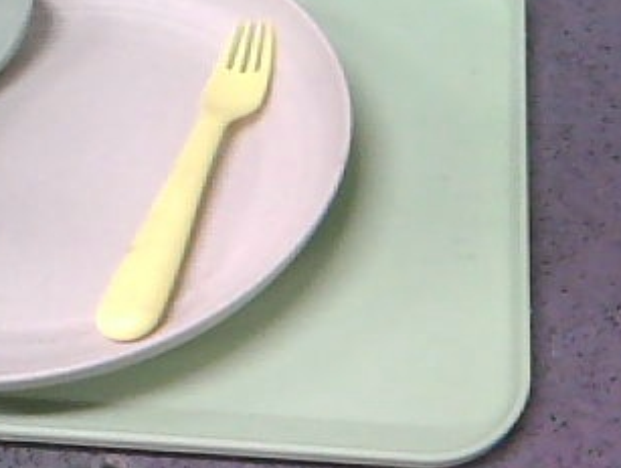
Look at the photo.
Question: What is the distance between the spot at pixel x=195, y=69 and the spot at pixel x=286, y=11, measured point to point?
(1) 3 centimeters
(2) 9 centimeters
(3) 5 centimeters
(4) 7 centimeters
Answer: 3

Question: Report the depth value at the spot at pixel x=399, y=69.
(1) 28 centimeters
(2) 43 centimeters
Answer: 2

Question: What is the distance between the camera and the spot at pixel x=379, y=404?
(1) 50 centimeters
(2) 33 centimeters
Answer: 2

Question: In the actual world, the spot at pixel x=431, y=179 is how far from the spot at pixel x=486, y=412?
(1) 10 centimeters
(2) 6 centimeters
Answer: 1

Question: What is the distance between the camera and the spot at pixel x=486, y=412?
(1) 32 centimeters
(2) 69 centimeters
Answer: 1

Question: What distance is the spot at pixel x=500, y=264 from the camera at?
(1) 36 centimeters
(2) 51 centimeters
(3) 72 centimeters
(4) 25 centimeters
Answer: 1

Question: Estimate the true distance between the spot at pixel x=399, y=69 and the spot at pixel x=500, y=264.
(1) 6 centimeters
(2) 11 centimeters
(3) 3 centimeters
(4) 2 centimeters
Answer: 2

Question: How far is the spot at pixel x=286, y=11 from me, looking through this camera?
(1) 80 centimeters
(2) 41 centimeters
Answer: 2

